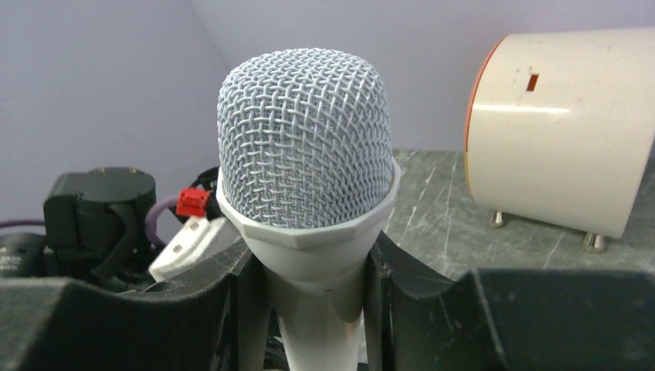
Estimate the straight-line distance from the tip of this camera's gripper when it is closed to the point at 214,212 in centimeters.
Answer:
10.6

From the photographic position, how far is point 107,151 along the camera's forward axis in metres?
0.67

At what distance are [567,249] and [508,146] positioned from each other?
20.0 cm

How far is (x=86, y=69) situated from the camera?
2.046ft

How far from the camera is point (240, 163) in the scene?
78mm

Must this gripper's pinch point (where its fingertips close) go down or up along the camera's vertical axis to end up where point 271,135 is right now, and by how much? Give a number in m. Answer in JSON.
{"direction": "up", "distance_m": 0.029}

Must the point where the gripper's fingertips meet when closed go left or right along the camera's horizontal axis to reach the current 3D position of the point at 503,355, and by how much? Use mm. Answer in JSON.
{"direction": "right", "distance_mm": 20}

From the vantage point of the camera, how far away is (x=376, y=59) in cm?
63.4

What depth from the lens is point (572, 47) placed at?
1.190ft

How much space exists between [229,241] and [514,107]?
1.082 feet

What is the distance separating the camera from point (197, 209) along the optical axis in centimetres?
22.6

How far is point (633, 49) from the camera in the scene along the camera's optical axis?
32.6cm

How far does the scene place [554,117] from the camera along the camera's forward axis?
0.34 meters

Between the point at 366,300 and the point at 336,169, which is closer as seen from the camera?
the point at 336,169

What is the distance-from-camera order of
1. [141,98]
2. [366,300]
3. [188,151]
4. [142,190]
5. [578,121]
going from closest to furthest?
[366,300], [142,190], [578,121], [141,98], [188,151]

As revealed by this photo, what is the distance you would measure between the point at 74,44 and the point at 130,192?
0.55 m

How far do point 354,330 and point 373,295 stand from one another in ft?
0.15

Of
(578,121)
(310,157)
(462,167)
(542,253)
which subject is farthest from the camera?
(462,167)

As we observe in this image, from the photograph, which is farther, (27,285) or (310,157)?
(310,157)

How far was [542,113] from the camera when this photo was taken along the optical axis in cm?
35.0

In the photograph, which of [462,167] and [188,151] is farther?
[188,151]

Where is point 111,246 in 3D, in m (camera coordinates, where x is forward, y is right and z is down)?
(0.250, -0.167, 0.047)

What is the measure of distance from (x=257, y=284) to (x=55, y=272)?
9.89 inches

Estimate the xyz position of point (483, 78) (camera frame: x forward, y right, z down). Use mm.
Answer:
(394, 178, -125)

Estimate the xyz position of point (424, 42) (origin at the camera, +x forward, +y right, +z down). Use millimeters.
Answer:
(564, 154, -239)

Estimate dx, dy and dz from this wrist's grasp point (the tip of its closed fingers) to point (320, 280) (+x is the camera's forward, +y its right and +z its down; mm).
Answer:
(-54, 2, 9)

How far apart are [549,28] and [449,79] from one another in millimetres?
162
